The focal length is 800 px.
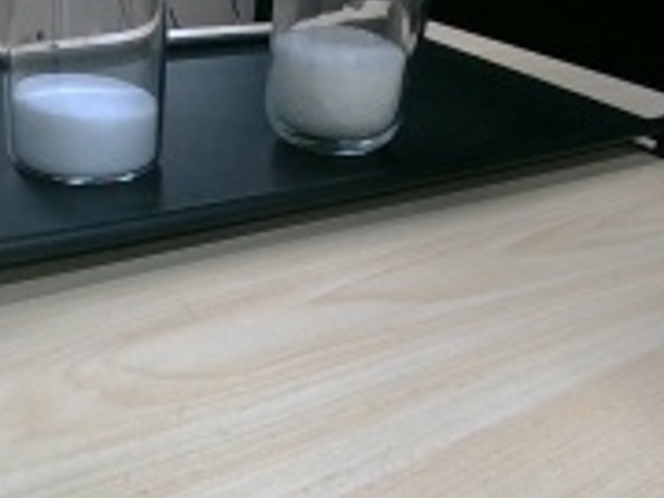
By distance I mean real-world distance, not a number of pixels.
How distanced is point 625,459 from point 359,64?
176mm

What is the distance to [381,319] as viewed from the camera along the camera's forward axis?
0.25m

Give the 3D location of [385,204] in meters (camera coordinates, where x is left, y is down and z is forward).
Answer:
(-0.021, -0.018, 0.328)

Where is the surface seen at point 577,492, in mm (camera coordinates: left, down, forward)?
(-57, 57, 192)

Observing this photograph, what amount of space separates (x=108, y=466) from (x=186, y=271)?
92 mm

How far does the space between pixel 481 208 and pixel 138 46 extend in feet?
0.50

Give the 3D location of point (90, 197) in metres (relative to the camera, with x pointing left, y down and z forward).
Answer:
(0.086, -0.018, 0.277)

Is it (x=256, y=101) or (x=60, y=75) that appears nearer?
(x=60, y=75)

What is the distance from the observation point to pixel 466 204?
1.109ft

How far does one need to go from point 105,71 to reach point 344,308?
0.11 metres

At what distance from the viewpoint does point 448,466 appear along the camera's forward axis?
0.19m

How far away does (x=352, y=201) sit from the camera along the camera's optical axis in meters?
0.32

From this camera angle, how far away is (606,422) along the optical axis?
0.714 ft

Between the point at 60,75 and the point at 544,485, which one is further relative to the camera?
the point at 60,75

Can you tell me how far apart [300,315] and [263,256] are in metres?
0.04

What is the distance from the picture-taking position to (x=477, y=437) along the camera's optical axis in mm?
205

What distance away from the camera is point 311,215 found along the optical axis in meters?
0.31

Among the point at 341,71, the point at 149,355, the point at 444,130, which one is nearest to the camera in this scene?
the point at 149,355

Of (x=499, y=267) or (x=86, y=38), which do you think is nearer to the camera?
(x=86, y=38)

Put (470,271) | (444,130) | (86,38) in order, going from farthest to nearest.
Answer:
(444,130), (470,271), (86,38)

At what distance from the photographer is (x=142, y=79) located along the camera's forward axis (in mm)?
277

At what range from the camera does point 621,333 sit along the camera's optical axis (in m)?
0.26

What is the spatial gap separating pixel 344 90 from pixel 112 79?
0.09 meters
